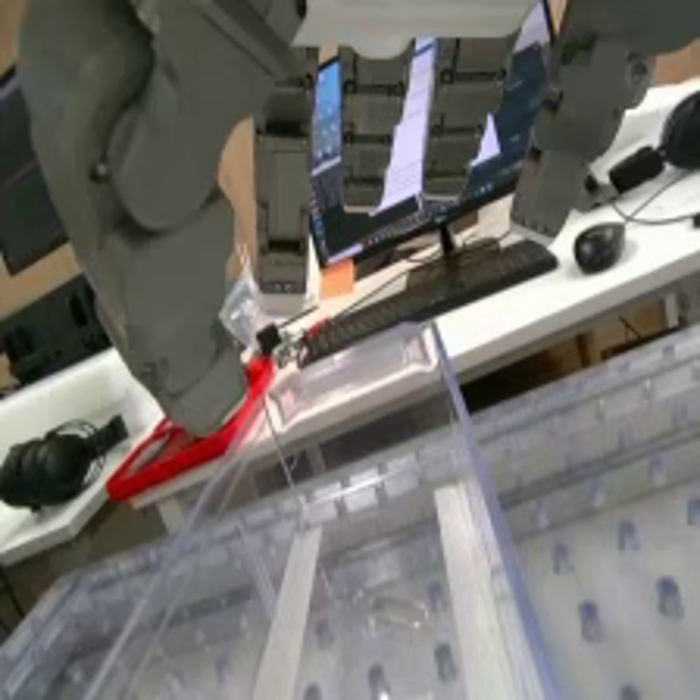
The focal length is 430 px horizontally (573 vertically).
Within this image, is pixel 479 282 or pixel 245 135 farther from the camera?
pixel 245 135

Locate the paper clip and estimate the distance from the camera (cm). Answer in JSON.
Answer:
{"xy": [398, 607], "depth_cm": 16.8}

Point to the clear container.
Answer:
(354, 373)

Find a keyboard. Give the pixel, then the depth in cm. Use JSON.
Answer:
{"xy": [439, 292], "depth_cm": 74.9}

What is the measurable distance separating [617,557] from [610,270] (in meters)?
0.494

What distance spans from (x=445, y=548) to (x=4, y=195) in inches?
55.17

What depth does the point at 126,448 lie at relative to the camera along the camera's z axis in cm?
82.0

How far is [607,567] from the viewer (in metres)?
0.147

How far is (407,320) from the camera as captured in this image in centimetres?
71.7

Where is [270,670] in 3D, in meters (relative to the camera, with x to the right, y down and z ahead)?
(-0.033, 0.096, 0.168)

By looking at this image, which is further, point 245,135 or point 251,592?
point 245,135

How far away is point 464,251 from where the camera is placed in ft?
3.019

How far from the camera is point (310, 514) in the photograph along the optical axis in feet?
0.798

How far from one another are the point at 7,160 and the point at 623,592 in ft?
4.727

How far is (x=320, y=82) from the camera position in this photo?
2.954 feet

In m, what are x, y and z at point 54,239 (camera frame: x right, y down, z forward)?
(-0.777, -0.214, 1.099)

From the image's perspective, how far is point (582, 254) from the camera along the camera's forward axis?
578mm

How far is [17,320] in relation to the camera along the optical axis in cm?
102.5

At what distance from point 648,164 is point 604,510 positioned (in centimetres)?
83.3

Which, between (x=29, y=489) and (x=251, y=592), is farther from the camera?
(x=29, y=489)
